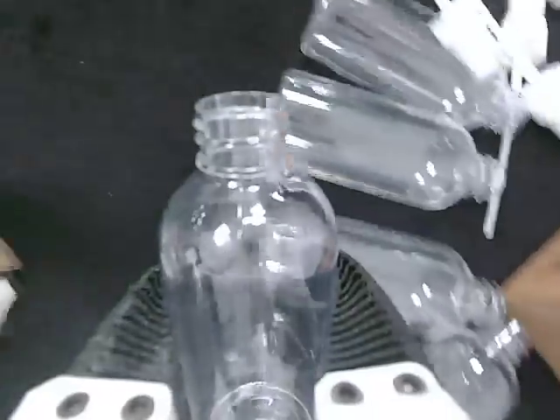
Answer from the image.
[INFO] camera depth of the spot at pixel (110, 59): 0.211 metres
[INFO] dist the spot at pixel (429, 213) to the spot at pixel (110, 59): 0.186 metres
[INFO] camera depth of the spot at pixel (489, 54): 0.205 metres
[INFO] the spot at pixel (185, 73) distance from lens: 0.212 metres
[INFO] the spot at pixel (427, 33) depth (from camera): 0.194 metres
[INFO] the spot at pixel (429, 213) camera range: 0.210 metres
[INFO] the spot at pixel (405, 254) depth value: 0.194 metres
